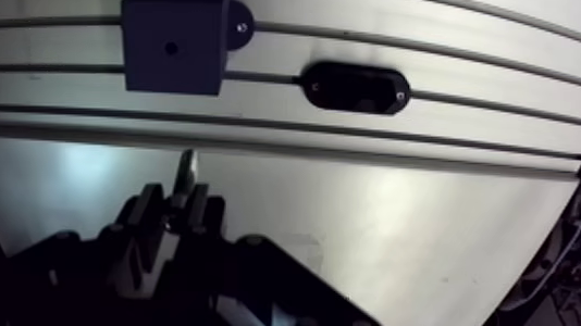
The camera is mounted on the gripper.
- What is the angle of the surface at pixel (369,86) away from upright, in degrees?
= 28
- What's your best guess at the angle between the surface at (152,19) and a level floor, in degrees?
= 2
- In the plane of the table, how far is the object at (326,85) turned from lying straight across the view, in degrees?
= 5
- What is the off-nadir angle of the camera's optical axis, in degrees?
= 34
